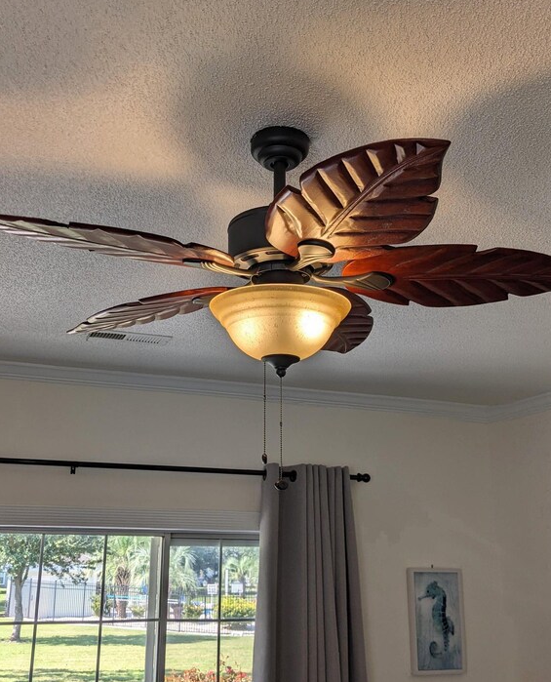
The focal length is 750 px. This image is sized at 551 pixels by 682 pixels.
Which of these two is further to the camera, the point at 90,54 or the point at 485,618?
the point at 485,618

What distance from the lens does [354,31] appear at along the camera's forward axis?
1305 mm

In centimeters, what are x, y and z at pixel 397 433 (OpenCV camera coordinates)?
(70, 53, 425)

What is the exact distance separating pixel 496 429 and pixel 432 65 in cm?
338

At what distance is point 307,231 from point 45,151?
0.75 m

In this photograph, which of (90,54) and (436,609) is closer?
(90,54)

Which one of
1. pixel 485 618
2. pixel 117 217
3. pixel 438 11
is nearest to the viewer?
pixel 438 11

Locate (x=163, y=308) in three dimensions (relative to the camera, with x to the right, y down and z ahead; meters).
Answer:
(-0.25, -0.07, 1.69)

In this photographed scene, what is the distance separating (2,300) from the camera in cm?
266

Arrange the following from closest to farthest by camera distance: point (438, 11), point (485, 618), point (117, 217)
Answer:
point (438, 11), point (117, 217), point (485, 618)

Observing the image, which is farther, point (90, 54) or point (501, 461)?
point (501, 461)

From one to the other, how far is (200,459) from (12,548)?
0.97 metres

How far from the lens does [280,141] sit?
1612 mm

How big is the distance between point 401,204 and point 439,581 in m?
3.37

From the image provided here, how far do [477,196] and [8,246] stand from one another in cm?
134

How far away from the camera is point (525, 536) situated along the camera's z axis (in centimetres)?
415

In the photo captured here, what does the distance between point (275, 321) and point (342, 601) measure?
265 centimetres

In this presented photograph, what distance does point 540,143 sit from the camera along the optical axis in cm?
167

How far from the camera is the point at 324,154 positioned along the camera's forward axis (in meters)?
1.70

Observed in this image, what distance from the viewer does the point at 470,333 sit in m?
2.99

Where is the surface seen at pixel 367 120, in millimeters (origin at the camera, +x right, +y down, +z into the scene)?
(193, -464, 1573)

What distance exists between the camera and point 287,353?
1426mm

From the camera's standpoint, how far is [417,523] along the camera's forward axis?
13.6 feet
